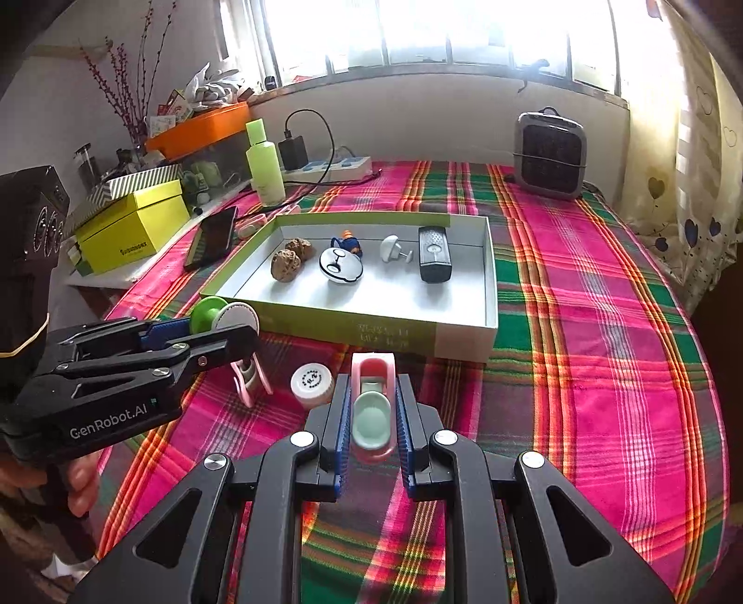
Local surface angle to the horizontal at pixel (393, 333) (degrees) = 89 deg
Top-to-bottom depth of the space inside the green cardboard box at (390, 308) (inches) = 1.4 inches
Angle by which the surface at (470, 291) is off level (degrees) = 1 deg
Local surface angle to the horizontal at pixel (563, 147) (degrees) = 87 deg
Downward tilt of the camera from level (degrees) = 42 deg
